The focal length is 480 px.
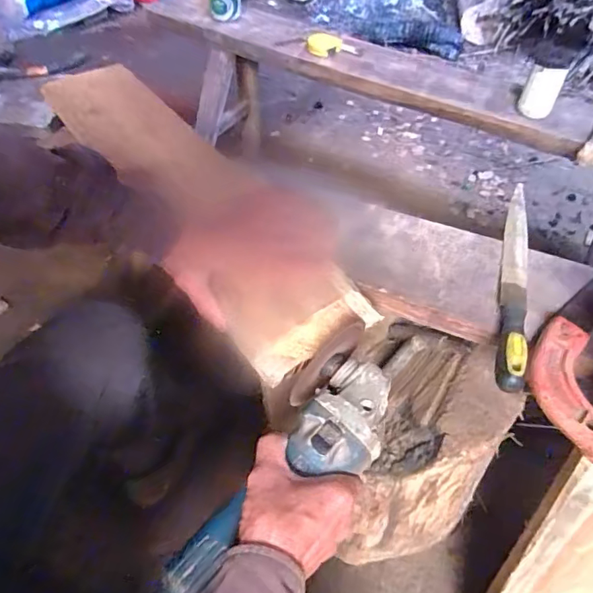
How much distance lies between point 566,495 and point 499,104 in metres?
0.671

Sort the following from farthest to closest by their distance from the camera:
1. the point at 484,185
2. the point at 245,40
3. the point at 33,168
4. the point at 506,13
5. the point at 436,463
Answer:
1. the point at 506,13
2. the point at 484,185
3. the point at 245,40
4. the point at 436,463
5. the point at 33,168

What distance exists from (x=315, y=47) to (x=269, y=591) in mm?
901

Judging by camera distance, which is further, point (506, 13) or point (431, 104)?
point (506, 13)

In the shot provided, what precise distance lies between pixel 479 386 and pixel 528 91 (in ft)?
1.665

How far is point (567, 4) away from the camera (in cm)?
164.5

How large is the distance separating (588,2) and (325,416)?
1.860 m

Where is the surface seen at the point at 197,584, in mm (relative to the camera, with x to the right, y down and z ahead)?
(-78, 225, 375)

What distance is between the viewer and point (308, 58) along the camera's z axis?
3.018 feet

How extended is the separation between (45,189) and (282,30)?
0.725 m

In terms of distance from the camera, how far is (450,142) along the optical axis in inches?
61.25

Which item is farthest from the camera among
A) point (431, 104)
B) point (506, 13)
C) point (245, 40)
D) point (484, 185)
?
point (506, 13)

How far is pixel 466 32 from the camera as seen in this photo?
1938 mm

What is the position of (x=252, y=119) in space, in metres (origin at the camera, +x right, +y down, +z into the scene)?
(-0.113, -0.453, 1.231)

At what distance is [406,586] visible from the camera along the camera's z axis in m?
0.778

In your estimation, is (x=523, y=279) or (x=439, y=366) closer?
(x=523, y=279)

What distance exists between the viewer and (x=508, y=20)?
1.806 m

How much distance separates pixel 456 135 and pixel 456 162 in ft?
0.431

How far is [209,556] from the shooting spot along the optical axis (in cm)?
38.4

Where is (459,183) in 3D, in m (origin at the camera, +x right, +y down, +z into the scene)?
(0.486, -0.336, 1.435)

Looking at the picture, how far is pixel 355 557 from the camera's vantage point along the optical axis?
2.455 feet

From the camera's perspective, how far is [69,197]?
1.438ft

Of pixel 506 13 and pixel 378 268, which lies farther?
pixel 506 13
